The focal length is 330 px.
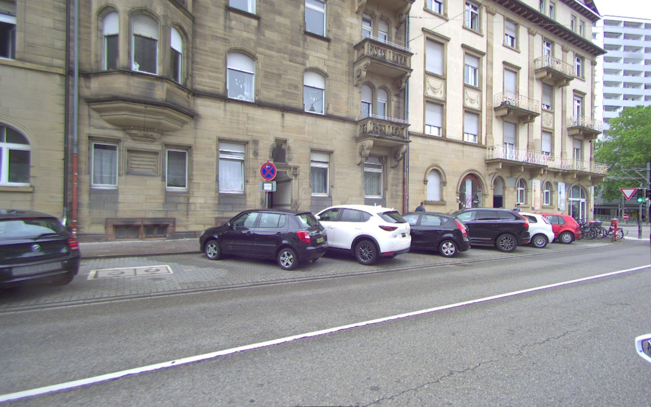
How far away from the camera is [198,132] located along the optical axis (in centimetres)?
1304

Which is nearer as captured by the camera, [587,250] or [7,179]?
[7,179]

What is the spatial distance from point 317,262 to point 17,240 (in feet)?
20.6

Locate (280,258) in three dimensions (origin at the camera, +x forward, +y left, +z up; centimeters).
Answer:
(875, 125, -133)

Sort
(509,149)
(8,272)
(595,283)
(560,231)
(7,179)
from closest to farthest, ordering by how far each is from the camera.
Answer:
(8,272) < (595,283) < (7,179) < (560,231) < (509,149)

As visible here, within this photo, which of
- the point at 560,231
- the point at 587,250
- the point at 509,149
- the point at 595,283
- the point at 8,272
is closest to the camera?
the point at 8,272

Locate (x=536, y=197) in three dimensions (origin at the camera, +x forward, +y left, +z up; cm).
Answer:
(2585, -1619, 59)

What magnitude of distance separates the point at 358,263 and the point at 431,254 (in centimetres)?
327

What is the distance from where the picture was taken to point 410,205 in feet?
62.1

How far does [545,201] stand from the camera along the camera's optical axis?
26.9 meters

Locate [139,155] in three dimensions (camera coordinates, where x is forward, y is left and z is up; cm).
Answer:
(1216, 687, 175)

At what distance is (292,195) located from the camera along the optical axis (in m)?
15.3

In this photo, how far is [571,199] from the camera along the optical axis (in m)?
29.0

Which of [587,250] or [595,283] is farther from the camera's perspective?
[587,250]

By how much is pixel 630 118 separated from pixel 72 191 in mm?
86720

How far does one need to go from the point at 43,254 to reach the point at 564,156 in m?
33.8

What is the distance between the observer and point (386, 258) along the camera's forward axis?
1042 cm

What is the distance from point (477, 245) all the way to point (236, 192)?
409 inches

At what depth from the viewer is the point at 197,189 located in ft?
42.7

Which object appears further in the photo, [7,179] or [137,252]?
[7,179]

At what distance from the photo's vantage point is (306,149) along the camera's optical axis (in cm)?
1544

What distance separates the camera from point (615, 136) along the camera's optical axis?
6466 centimetres

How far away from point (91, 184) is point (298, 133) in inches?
320
